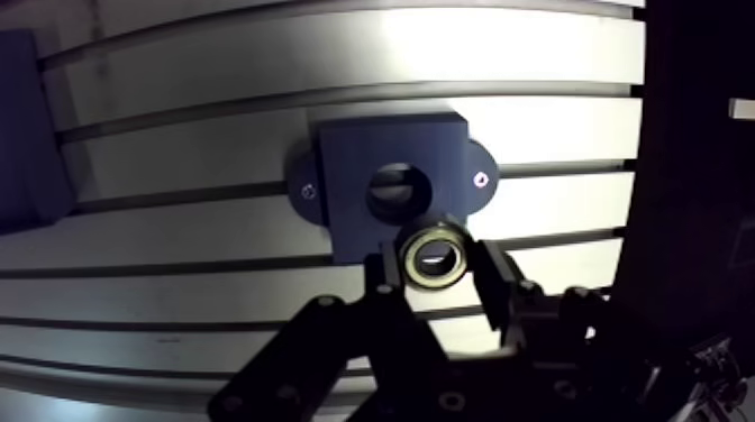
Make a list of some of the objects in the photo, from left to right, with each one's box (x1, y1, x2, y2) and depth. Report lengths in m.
blue block with hole: [0, 30, 74, 233]; 0.208 m
blue block with hole: [286, 113, 498, 264]; 0.217 m

